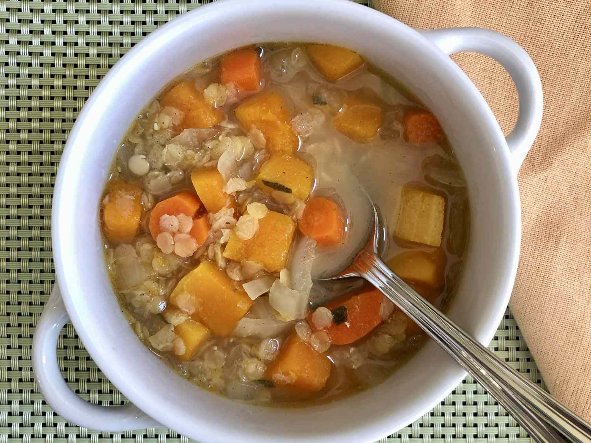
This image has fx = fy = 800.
Prompt: How far should the jaws open to grab the carrot chunk located at (353, 315) (centimeters)?
Response: 1.4 centimeters

Prompt: How far should the jaws open to grab the chopped onion piece located at (261, 327) (centimeters)?
Response: 0.6 centimeters

Prompt: How far should the jaws open to grab the vegetable stew?
Options: 3.0 centimeters | 10.8 centimeters | 1.6 centimeters | 5.7 centimeters
Response: 10.8 centimeters

Prompt: How far should the jaws open to grab the butternut squash cube located at (211, 298)?
Options: 2.1 centimeters | 4.7 centimeters | 1.0 centimeters
Response: 2.1 centimeters

